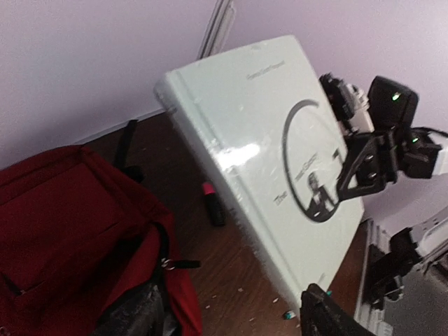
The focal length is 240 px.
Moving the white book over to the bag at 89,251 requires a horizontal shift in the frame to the left.
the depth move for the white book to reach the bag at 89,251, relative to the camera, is farther
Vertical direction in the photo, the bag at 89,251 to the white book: up.
